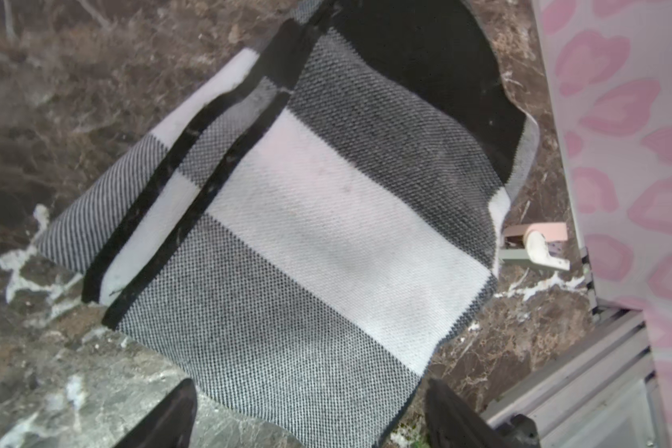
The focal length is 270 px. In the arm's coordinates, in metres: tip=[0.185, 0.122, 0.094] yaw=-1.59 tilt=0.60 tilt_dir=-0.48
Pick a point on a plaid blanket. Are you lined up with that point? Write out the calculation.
Plaid blanket: at (282, 243)
Where the gripper would land, going straight down: (280, 343)
Offset right in the picture: about -0.002 m
Offset up in the picture: about 0.053 m
Picture right, in the arm's axes = (cos(yaw), sin(yaw)) = (cos(-1.59), sin(-1.59)) = (-0.019, -1.000)
Picture up, in the arm's axes = (-sin(yaw), cos(yaw)) = (1.000, -0.019)
Move = offset right * picture right + offset up * picture up = -0.002 * (-0.019, -1.000) + 0.053 * (1.000, -0.019) = (0.053, 0.001) m
Target = tip + move = (0.185, 0.122) + (0.053, 0.001) = (0.238, 0.123) m
Distance to move = sqrt(0.053^2 + 0.001^2) = 0.053 m
Lined up (within 0.02 m)? 0.053 >= 0.02, so no
